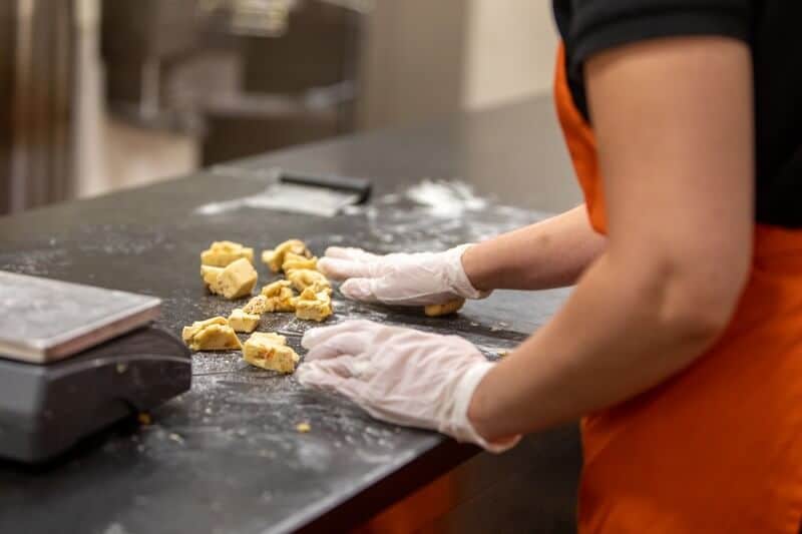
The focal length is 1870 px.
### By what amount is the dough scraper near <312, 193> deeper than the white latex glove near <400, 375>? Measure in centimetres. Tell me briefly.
Just about 89cm.

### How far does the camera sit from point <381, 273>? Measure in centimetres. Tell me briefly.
Close to 183cm.

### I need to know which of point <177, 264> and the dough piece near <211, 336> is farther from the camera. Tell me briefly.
Looks like point <177, 264>.

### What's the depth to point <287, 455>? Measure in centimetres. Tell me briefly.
It's roughly 143cm from the lens.

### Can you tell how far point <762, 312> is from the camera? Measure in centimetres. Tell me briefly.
144cm or so.

